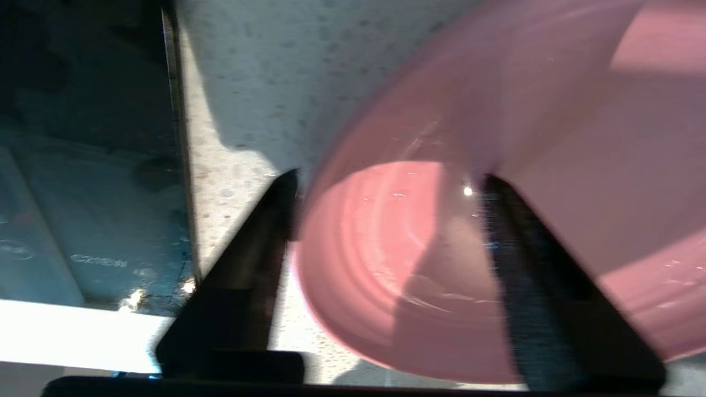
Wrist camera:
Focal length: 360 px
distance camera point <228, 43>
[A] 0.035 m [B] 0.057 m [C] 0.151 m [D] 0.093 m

[D]

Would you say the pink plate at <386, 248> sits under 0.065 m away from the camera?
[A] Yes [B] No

[B]

